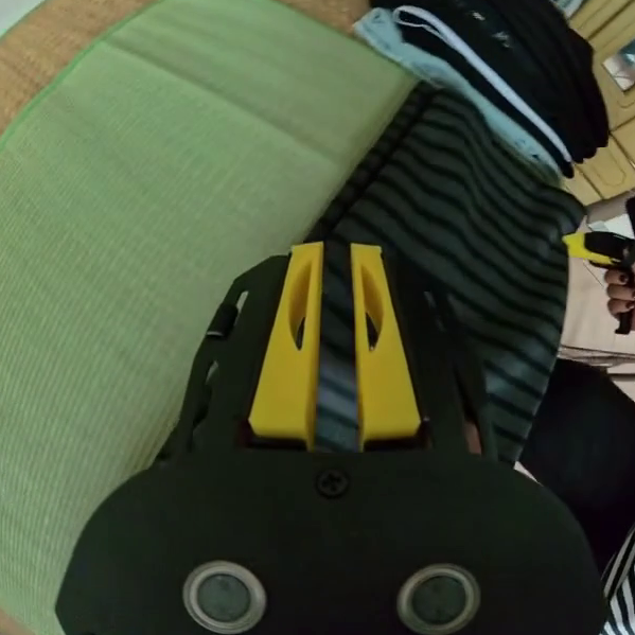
the spot at (245,70) z distance from camera: 9.7 inches
est. distance the spot at (245,70) to the spot at (487,16): 11.7 inches
depth reading for the spot at (118,218): 8.4 inches
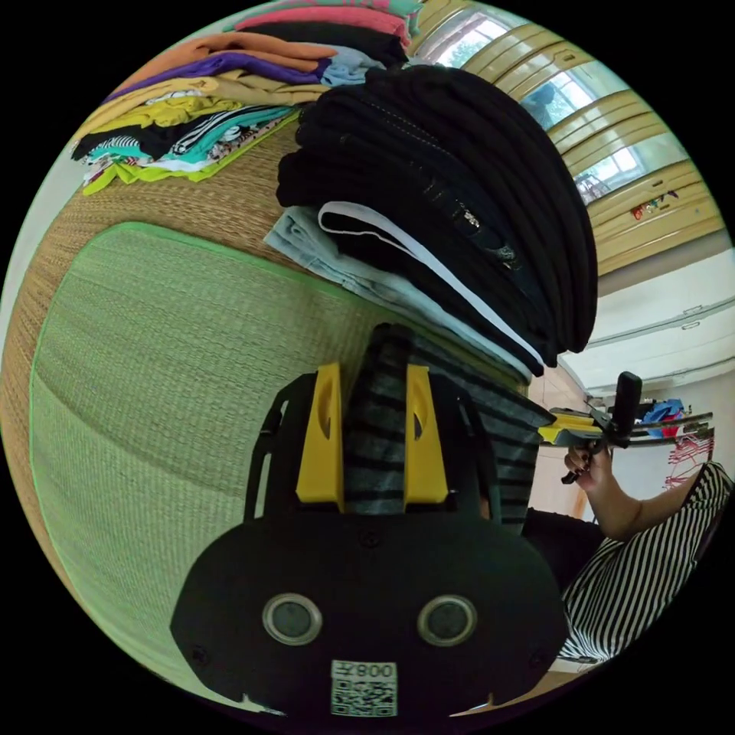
the spot at (507,449) z distance from camera: 9.1 inches
est. distance the spot at (359,340) to the spot at (270,233): 5.1 inches
depth reading for the spot at (270,233): 6.0 inches
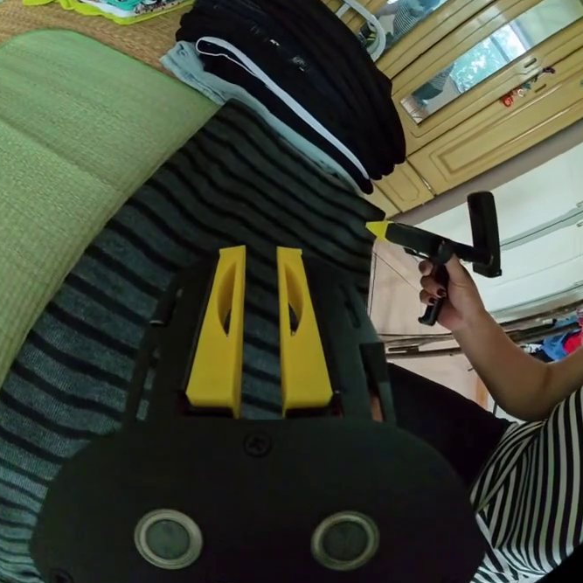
the spot at (385,310) z distance from camera: 56.9 inches
est. distance the spot at (204,107) to the spot at (264,107): 3.3 inches
depth reading for the spot at (204,107): 10.2 inches
